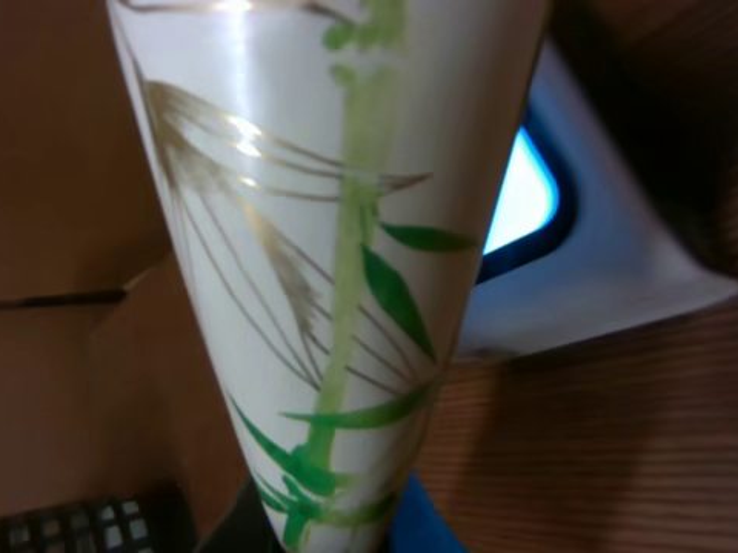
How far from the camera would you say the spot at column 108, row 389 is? ~65.7 cm
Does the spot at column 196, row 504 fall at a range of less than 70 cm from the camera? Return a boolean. true
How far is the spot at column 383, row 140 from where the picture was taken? ~4.7 cm
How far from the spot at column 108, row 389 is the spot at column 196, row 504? ~29.3 cm
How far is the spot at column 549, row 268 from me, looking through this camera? ~12.7 cm
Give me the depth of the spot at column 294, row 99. ~4.5 cm
